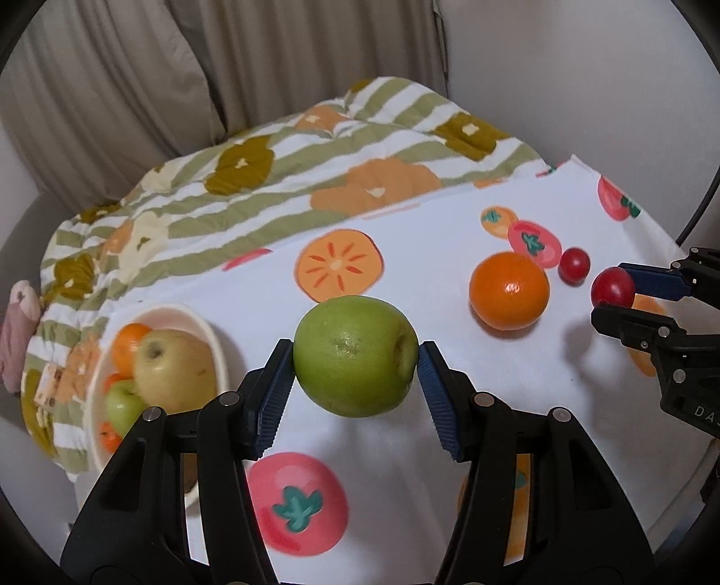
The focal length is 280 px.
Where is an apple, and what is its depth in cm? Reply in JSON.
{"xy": [356, 346], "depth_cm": 9.5}
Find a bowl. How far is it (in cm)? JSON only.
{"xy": [181, 317], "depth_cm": 21.3}
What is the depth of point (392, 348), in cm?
9.9
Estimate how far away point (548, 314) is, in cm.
18.7
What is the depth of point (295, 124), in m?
0.894
